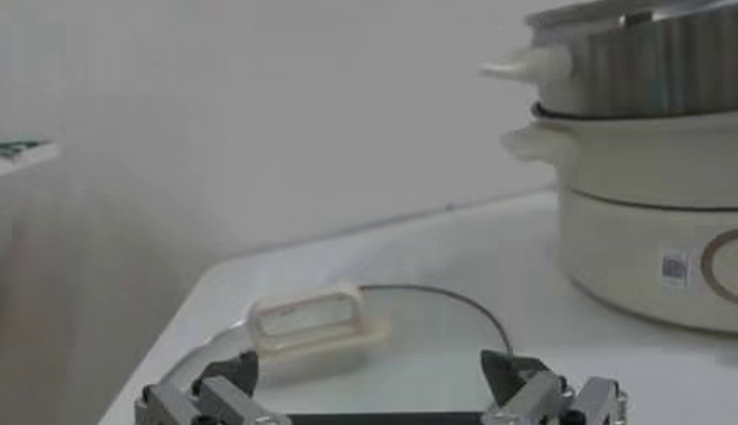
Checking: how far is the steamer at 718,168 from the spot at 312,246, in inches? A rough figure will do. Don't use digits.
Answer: Twenty inches
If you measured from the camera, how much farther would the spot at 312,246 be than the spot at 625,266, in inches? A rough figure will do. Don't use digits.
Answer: Fourteen inches
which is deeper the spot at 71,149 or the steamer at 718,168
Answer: The spot at 71,149
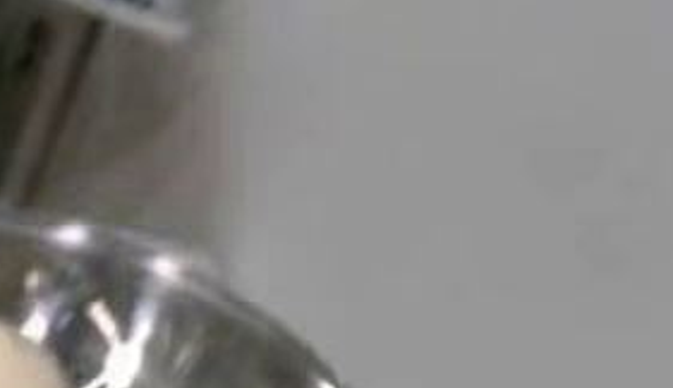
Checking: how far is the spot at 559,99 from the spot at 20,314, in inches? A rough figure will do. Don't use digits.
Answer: Fifteen inches
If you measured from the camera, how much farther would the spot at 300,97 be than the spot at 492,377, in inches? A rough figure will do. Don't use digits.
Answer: Fourteen inches
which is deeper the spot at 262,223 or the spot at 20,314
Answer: The spot at 262,223
